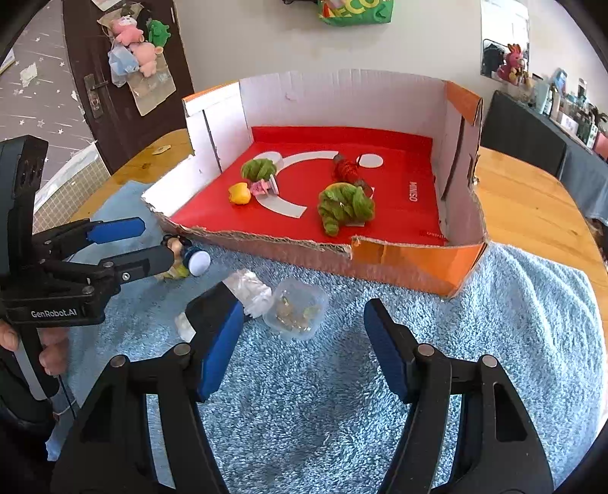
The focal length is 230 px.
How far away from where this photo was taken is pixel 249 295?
0.14 meters

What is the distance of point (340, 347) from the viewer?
127mm

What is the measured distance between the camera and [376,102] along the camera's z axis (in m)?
0.23

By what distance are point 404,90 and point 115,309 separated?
38.3 centimetres

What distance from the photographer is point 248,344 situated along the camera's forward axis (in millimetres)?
134

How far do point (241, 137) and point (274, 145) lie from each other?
50 mm

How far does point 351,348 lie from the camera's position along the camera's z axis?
124mm

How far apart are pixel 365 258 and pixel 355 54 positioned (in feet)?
3.88

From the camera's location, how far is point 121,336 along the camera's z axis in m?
0.14

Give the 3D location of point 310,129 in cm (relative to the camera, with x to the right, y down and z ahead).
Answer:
(1.0, -15.4, 28.8)

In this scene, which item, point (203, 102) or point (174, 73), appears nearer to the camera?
point (203, 102)

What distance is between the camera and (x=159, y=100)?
1.02 meters

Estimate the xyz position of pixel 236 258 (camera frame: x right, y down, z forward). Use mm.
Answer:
(-53, 11, 185)

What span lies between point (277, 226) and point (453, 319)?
15.2 centimetres

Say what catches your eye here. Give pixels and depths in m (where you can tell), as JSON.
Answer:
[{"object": "yellow toy", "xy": [239, 193], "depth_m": 0.214}, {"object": "red spool", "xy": [346, 167], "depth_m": 0.226}, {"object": "black-and-white wrapped packet", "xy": [239, 293]}, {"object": "clear plastic tub", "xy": [296, 308]}]

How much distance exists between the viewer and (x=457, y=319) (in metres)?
0.12

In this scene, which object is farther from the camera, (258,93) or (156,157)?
(156,157)

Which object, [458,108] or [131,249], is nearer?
[458,108]
